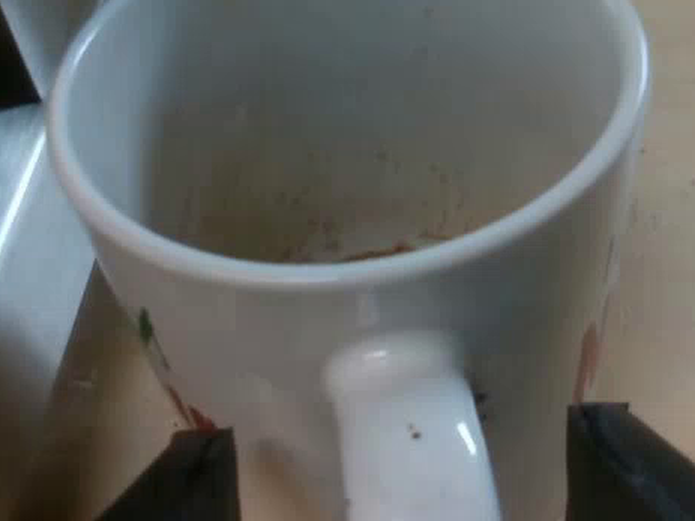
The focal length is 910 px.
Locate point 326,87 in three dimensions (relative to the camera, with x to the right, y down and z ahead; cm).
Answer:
(-0.4, -3.2, 16.8)

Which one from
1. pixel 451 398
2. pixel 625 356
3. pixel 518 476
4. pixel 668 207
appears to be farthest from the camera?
pixel 668 207

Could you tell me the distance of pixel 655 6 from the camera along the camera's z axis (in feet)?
0.94

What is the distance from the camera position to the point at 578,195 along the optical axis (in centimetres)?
11.0

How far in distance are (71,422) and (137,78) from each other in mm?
95

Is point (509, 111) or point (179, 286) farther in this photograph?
point (509, 111)

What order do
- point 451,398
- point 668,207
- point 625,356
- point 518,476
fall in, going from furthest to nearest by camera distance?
point 668,207 → point 625,356 → point 518,476 → point 451,398

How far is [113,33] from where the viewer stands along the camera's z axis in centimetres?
13.8

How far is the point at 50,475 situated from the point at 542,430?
0.11 metres

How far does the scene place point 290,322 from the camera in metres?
0.11

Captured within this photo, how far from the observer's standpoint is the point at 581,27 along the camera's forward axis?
0.14 meters

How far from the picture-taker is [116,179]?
0.14m

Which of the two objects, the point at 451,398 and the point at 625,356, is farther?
the point at 625,356

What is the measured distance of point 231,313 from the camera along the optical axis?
0.11 meters

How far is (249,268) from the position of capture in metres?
0.11

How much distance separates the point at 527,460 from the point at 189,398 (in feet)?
0.18

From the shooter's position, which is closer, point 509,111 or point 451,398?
point 451,398

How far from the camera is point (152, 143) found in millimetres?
148

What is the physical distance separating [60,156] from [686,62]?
0.671 ft

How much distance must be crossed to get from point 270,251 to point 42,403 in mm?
53

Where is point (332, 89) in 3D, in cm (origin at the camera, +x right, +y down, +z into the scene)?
(-0.3, -3.1, 16.9)

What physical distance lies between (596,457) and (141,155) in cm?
8.3

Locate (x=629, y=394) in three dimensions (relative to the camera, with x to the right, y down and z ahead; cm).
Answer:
(6.1, 2.9, 19.5)
